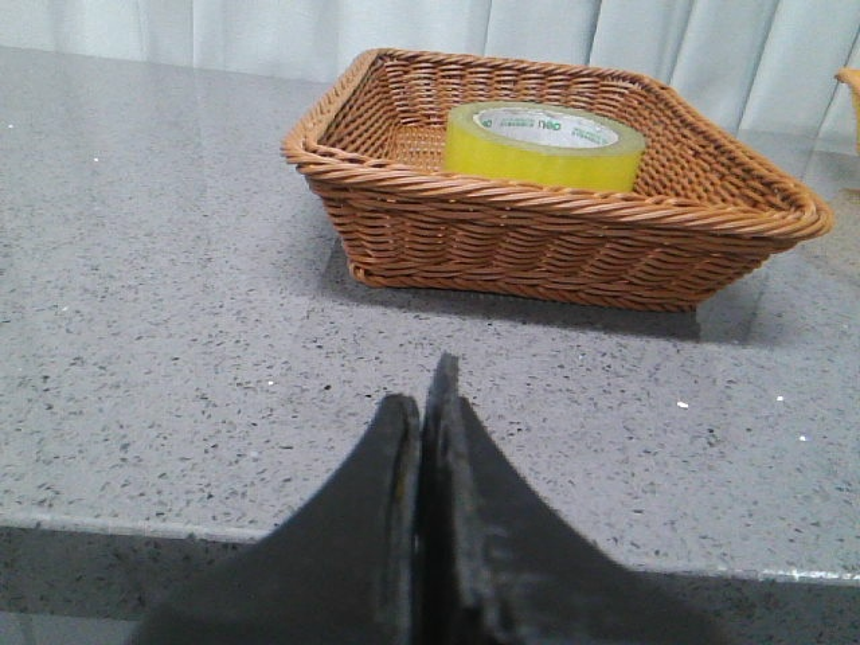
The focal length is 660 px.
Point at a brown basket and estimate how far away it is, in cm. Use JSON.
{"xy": [712, 207], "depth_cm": 27.0}
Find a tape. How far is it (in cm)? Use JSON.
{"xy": [497, 140], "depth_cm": 33.4}
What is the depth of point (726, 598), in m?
0.189
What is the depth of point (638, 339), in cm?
29.9
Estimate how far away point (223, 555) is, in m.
0.192
